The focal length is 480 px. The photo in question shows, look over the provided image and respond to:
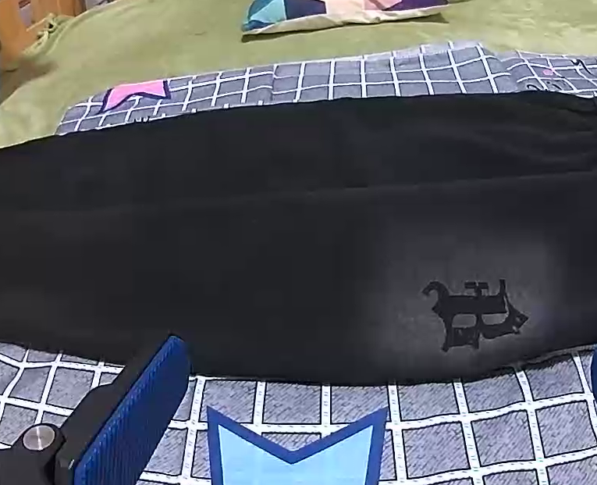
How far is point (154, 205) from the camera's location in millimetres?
424

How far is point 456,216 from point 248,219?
0.168m

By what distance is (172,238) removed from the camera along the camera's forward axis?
1.301ft

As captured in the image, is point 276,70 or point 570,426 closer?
point 570,426

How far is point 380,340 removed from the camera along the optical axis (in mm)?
318

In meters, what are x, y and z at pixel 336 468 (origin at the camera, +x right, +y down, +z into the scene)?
(0.018, 0.135, 0.265)

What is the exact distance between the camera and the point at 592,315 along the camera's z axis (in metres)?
0.291

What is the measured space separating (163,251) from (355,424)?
0.681 feet

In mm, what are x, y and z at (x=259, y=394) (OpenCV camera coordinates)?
(-28, 101, 309)

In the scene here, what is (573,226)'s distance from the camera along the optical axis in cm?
33.8

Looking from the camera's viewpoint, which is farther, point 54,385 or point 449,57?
point 449,57

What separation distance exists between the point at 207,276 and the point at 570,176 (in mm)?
311

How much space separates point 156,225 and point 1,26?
0.929m

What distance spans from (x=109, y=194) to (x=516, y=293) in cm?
41.2

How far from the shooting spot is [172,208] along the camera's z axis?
419 millimetres

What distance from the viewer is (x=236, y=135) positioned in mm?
524

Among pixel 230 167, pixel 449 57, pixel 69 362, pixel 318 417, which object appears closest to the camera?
pixel 318 417

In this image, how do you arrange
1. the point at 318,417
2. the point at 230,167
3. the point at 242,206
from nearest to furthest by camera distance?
the point at 318,417 → the point at 242,206 → the point at 230,167

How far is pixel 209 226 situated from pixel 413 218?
16.7 cm

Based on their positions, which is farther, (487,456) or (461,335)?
(461,335)

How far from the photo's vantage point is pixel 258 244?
0.378 meters

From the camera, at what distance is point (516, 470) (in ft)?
0.789

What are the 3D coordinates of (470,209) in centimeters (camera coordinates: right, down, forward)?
(13.5, -2.5, 36.2)
